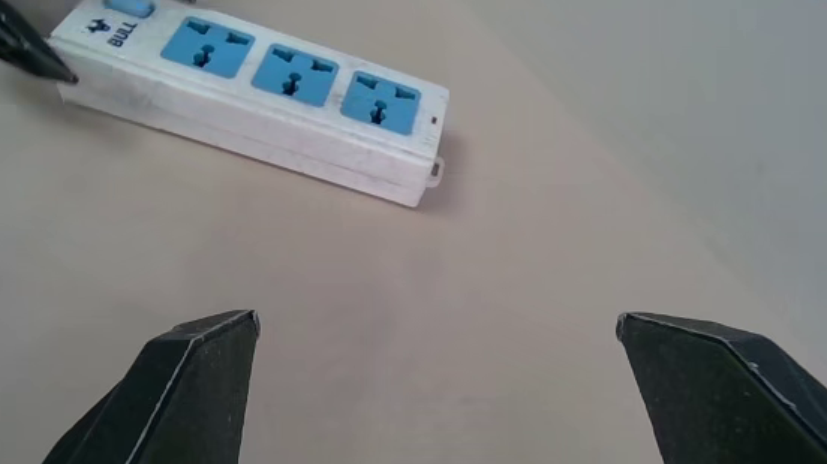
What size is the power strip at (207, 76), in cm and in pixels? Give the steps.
Actual size ≈ 16.8 cm
Edge pixels: (56, 30), (438, 147)
Size in pixels = √((438 − 56)² + (147 − 30)²) = 400 px
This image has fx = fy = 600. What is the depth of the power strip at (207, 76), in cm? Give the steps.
Distance from the camera = focal length × actual size ÷ size in pixels = 600 × 16.8 ÷ 400 = 25.2 cm
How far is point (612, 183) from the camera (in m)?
0.325
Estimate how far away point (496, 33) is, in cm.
38.0
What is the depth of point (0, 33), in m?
0.219
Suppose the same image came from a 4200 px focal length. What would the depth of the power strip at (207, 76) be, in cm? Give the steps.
Distance from the camera = focal length × actual size ÷ size in pixels = 4200 × 16.8 ÷ 400 = 176.4 cm
